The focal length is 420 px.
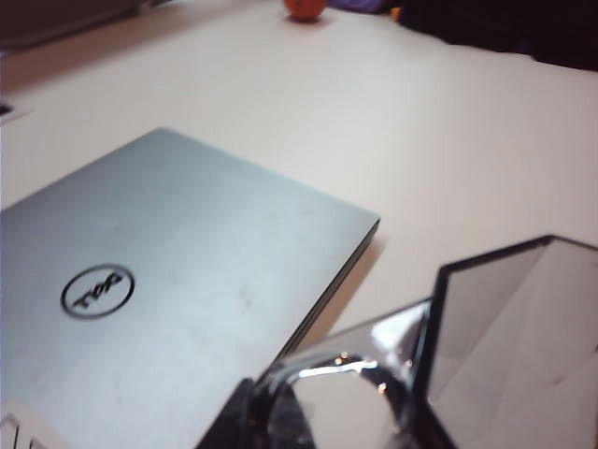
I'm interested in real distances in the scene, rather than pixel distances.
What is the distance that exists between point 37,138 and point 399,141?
0.36 m

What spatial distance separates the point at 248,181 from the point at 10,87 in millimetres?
348

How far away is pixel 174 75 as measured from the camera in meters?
0.54

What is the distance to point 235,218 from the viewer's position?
0.31 metres

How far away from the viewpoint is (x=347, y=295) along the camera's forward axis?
288 millimetres

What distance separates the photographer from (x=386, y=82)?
1.838ft

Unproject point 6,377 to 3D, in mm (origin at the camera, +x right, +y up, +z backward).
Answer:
(-149, -75, -210)

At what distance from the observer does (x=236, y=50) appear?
0.61 meters

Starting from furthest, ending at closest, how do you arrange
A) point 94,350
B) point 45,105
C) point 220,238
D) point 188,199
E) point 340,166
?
point 45,105
point 340,166
point 188,199
point 220,238
point 94,350

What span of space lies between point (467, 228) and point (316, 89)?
28.0cm

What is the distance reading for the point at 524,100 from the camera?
54.2 cm

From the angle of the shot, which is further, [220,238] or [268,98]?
[268,98]

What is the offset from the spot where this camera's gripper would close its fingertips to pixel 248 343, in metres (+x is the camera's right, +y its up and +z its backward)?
(-0.023, -0.027, -0.137)

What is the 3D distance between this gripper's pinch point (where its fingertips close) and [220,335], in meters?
0.15

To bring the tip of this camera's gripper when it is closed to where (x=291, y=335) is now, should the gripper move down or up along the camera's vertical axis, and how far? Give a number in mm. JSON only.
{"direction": "down", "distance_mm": 24}

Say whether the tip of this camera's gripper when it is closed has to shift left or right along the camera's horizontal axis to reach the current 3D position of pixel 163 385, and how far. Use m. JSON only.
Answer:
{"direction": "left", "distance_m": 0.062}

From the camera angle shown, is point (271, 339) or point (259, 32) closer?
point (271, 339)

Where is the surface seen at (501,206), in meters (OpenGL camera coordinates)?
(0.169, 0.017, -0.372)

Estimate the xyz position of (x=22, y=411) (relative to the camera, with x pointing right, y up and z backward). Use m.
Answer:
(-0.133, -0.087, -0.198)

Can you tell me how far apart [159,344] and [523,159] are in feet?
1.27

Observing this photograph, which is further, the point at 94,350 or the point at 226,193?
the point at 226,193

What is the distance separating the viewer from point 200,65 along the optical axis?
0.57 meters

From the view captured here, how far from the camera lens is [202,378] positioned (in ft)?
0.71

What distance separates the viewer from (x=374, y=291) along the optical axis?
29.1 centimetres

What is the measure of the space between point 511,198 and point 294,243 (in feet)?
0.70

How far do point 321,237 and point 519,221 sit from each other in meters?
0.18

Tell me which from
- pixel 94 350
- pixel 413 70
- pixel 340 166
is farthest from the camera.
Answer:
pixel 413 70
